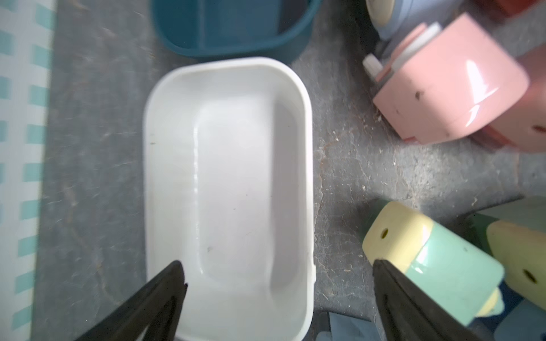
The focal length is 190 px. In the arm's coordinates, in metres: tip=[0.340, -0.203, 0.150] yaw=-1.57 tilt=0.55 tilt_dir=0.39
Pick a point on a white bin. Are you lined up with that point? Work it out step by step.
White bin: at (228, 135)
Spot straight below the gripper: (300, 215)
Offset right in the picture ≈ -0.088 m
Offset up in the picture ≈ 0.090 m
Picture right, in the arm's axes = (cos(yaw), sin(yaw)) = (cos(-1.57), sin(-1.57)) = (0.001, -1.000)
Picture up, in the arm's axes = (-sin(yaw), cos(yaw)) = (1.000, 0.001)
Move = offset right · picture right + offset up · picture up = -0.088 · (0.001, -1.000) + 0.090 · (1.000, 0.001) = (0.090, 0.088) m
Goal = tip + move = (0.340, -0.203) + (0.090, 0.088) = (0.430, -0.115) m
Distance to move = √(0.090² + 0.088²) = 0.126 m
Lined up (within 0.02 m)? 0.126 ≥ 0.02, so no
